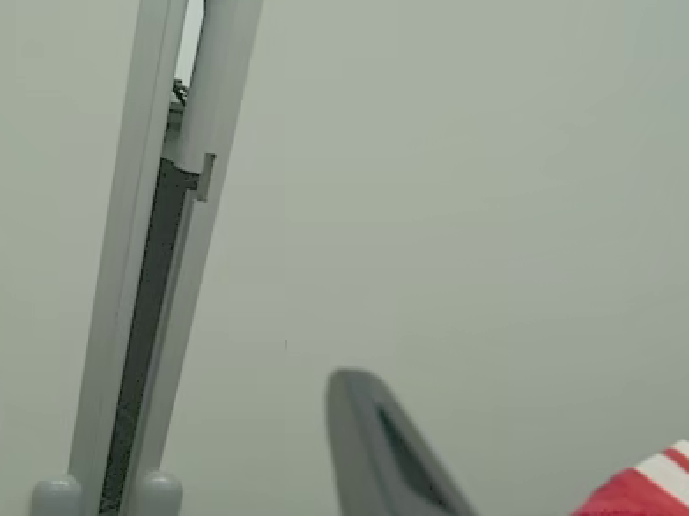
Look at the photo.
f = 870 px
Estimate the camera's range to the point at column 145, row 43. No need to be exact.
56 centimeters
Estimate the camera's range to the point at column 166, row 6. No need to be exact.
56 centimeters
Estimate the camera's range to the point at column 296, row 474. No need to be exact.
73 centimeters
Estimate the camera's range to the point at column 481, row 330. No need to be exact.
75 centimeters
